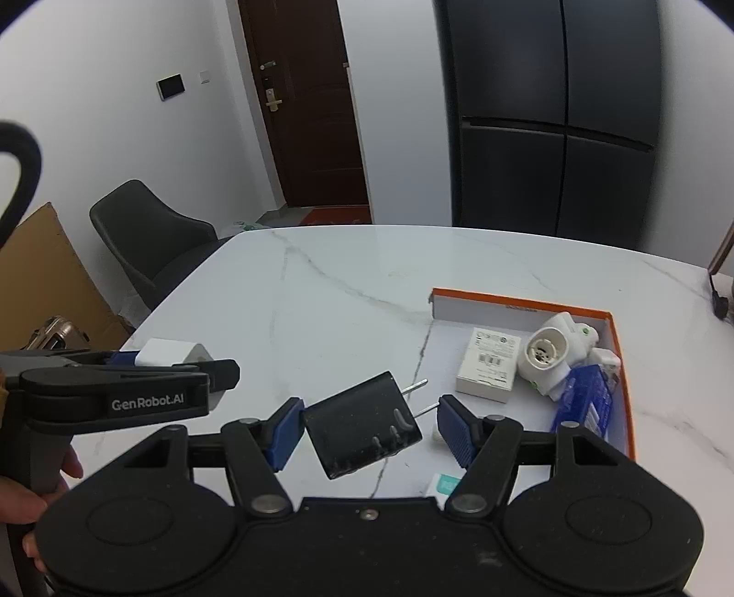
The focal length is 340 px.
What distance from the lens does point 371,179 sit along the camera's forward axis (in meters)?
1.301

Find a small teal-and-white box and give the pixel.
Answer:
(443, 487)

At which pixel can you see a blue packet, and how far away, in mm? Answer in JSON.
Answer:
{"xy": [583, 400], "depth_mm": 246}

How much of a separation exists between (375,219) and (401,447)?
1396 mm

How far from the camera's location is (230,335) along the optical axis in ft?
1.528

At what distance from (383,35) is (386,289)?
1.023 m

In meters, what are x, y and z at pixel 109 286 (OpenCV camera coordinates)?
(-1.236, -0.175, 1.275)

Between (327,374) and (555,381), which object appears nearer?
(555,381)

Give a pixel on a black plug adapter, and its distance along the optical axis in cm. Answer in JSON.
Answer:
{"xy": [363, 432], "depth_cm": 12.4}

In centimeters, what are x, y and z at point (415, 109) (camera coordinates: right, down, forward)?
(16.3, -76.7, 105.8)

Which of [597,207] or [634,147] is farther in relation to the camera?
[597,207]

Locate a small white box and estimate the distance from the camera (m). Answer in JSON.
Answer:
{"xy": [489, 365], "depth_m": 0.331}

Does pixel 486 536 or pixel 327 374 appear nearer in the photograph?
pixel 486 536

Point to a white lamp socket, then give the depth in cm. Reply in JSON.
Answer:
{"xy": [548, 354], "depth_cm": 31.3}

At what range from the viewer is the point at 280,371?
15.78 inches

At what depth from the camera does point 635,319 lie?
0.375 m

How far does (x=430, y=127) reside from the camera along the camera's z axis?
1091 mm

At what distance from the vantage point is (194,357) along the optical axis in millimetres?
168

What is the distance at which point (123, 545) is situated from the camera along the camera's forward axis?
3.6 cm

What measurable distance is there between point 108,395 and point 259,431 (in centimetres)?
5.6

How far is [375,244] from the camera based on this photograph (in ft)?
1.939

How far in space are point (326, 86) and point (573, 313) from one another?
2.127 m
